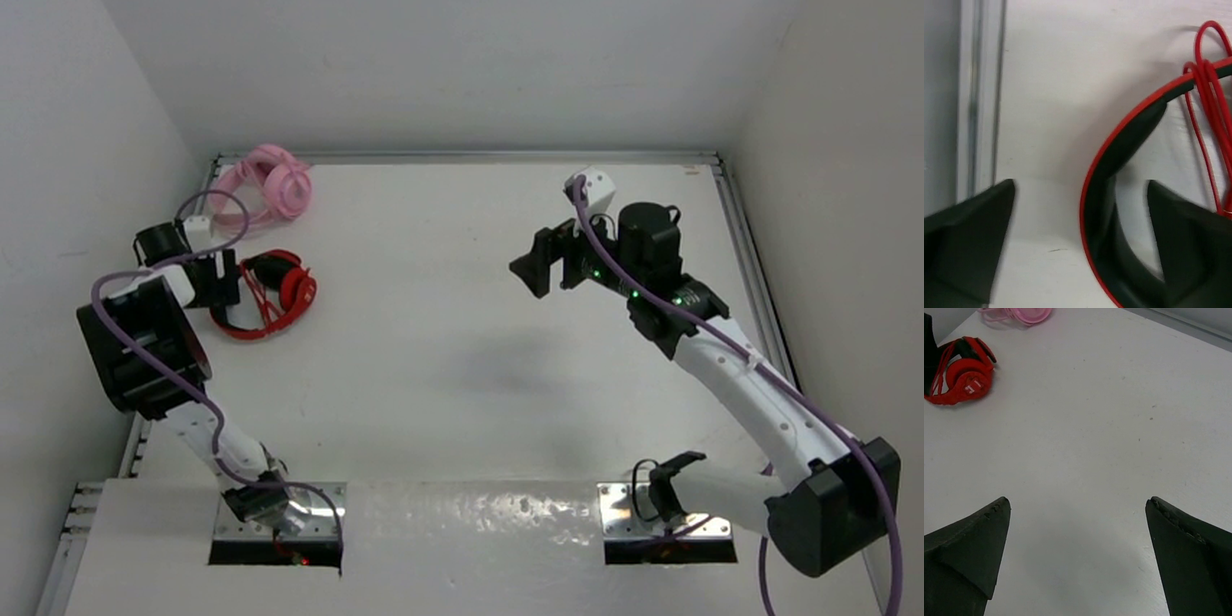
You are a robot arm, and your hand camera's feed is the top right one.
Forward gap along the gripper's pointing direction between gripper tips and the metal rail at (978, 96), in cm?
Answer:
Close to 6.6cm.
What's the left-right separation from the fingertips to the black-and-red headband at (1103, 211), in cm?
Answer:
It comes to 1.4cm right.
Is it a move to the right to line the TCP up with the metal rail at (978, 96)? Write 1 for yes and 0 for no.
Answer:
0
